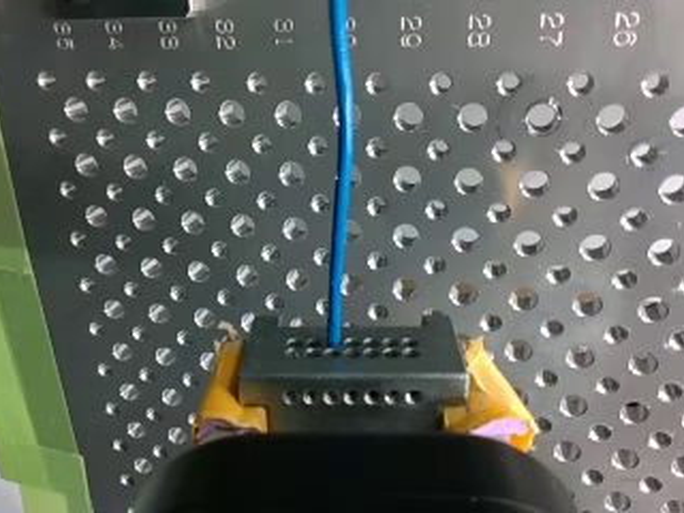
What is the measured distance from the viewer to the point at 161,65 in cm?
21.9

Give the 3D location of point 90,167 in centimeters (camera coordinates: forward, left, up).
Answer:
(24.2, 9.4, 3.3)

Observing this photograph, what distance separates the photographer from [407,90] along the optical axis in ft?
0.662

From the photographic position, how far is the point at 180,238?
0.797 ft

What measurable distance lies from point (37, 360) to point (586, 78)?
0.247 meters

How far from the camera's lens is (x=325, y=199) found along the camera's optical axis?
22.4cm

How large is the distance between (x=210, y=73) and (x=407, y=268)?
0.306ft

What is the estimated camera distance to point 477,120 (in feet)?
0.656

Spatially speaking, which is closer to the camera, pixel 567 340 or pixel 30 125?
pixel 567 340

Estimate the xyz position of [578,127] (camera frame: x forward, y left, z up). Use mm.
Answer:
(194, -70, 38)

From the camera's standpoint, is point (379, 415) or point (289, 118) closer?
point (379, 415)

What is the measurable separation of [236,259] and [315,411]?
0.131 meters

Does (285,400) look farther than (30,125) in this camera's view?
No

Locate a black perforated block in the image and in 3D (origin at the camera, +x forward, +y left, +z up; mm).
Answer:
(351, 370), at (115, -2, -21)

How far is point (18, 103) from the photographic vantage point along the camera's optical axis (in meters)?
0.238

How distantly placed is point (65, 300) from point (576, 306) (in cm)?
20.1

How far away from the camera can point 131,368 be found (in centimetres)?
27.3

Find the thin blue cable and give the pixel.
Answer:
(343, 182)

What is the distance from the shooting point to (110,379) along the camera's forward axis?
279mm
